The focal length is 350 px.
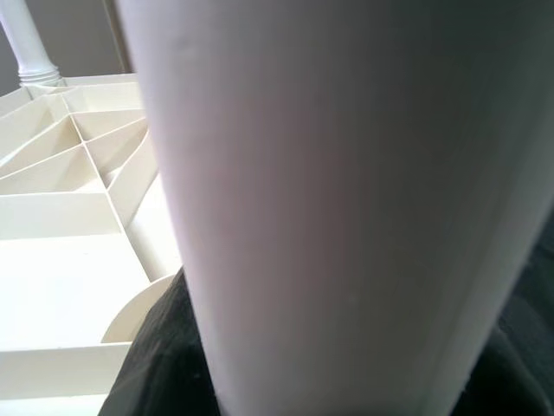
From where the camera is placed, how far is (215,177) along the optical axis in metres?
0.051

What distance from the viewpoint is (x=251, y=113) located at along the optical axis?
46mm

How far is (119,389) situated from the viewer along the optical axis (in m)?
0.058

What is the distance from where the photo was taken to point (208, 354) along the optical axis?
0.063m

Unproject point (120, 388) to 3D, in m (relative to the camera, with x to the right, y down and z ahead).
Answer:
(-0.026, 0.031, 0.058)

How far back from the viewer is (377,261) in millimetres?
52

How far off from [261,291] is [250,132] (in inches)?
1.03

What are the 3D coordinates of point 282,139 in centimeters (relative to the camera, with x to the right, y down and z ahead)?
(0.1, -0.9, 4.6)

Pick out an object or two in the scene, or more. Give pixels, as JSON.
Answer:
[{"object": "ribbed underside", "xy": [61, 217]}]

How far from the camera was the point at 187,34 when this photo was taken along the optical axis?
0.043 m

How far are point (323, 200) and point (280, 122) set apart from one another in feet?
0.040

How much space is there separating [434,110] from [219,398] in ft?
0.199

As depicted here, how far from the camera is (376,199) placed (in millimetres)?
47

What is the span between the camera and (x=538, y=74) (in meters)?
0.044
